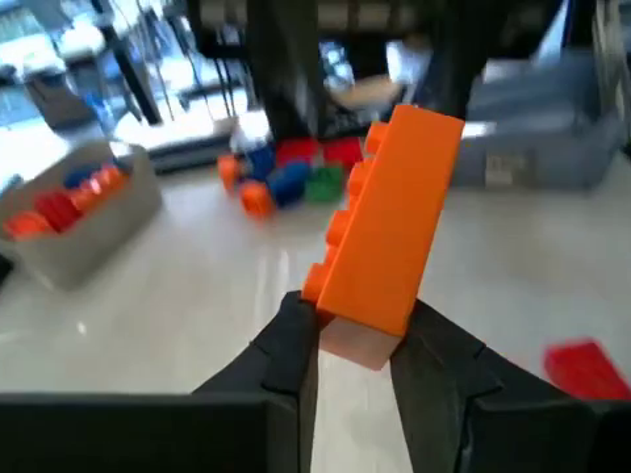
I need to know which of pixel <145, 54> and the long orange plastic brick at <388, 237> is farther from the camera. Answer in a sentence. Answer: When pixel <145, 54> and the long orange plastic brick at <388, 237> are compared by camera distance, the farther is pixel <145, 54>.
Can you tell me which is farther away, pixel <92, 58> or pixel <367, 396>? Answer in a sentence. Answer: Comparing pixel <367, 396> and pixel <92, 58>, the more distant object is pixel <92, 58>.
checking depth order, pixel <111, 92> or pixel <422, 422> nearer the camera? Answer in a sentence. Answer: Measured from the camera, the closer of pixel <111, 92> and pixel <422, 422> is pixel <422, 422>.
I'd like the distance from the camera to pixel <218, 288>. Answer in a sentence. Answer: Pixel <218, 288> lies at roughly 41.9 cm from the camera.
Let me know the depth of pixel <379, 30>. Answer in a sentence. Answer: Measured from the camera, pixel <379, 30> is 21.5 cm away.
